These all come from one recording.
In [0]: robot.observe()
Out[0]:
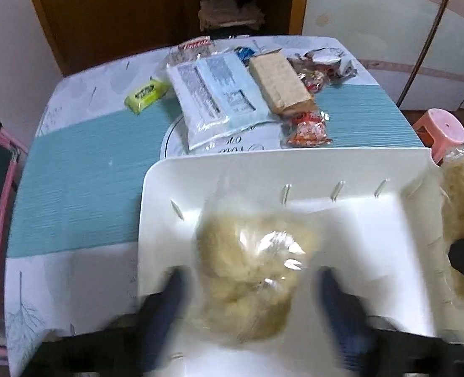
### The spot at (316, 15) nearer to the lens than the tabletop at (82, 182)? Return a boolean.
false

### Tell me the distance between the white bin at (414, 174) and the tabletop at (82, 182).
Straight line: 0.422 m.

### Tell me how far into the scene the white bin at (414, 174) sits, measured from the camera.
About 0.246 m.

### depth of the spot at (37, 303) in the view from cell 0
About 0.225 m.

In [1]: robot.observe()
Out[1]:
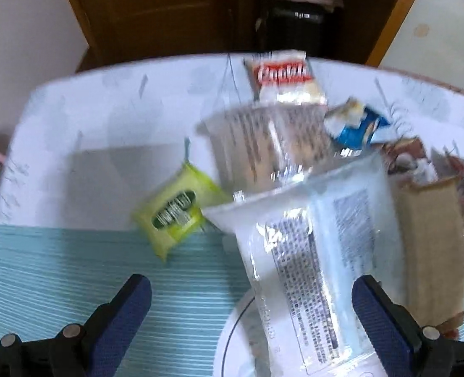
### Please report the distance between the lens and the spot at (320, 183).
0.147 m.

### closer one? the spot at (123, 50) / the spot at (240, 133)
The spot at (240, 133) is closest.

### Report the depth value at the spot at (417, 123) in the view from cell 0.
Roughly 0.985 m from the viewpoint.

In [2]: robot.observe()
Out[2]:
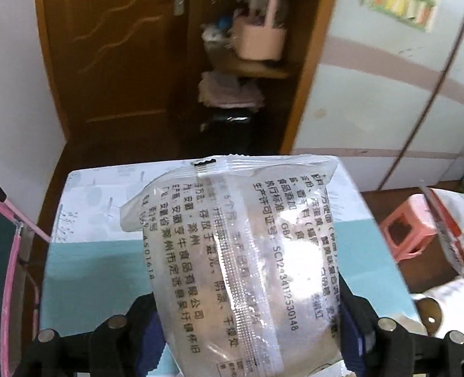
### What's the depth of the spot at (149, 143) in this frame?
Maybe 1.606 m.

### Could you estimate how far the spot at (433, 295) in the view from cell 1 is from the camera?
I'd estimate 0.136 m.

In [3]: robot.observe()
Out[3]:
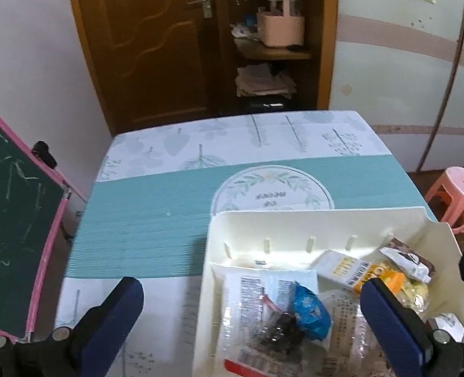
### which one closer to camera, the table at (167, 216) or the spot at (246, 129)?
Should be the table at (167, 216).

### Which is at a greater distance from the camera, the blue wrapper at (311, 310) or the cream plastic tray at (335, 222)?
That's the cream plastic tray.

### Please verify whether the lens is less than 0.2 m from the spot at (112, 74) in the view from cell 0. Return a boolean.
false

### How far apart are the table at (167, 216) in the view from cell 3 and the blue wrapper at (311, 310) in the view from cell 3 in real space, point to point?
I'd say 0.288 m.

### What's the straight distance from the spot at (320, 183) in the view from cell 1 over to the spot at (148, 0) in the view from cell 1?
About 1.346 m apart.

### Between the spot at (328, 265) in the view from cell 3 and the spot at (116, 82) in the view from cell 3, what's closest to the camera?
Looks like the spot at (328, 265) in the view from cell 3.

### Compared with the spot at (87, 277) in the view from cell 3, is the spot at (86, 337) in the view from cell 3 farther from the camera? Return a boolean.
false

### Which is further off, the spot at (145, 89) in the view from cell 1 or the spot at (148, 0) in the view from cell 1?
The spot at (148, 0) in the view from cell 1, it's more distant.

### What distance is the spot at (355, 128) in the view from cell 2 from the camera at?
Approximately 1.087 m.

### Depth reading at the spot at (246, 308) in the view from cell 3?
0.234 m, roughly.

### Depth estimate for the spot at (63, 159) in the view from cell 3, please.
That's 1.133 m.

